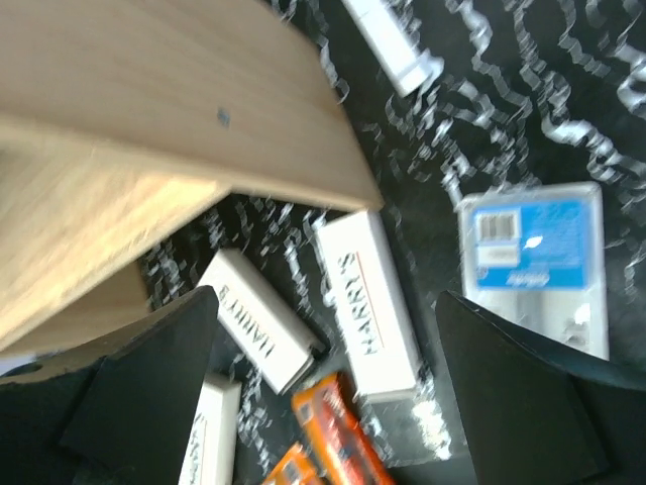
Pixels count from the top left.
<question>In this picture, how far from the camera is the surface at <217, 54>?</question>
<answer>~256 mm</answer>
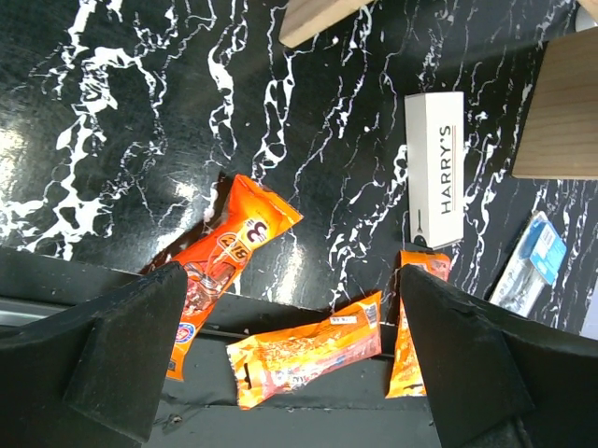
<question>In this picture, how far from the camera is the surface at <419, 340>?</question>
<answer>~129 mm</answer>
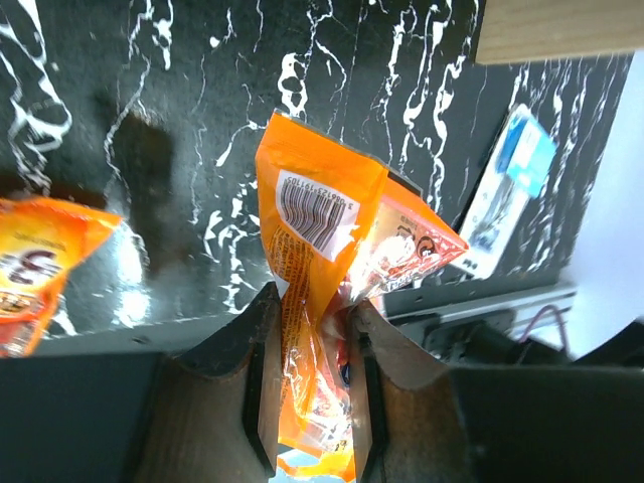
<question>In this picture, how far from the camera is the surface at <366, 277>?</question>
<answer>~122 mm</answer>
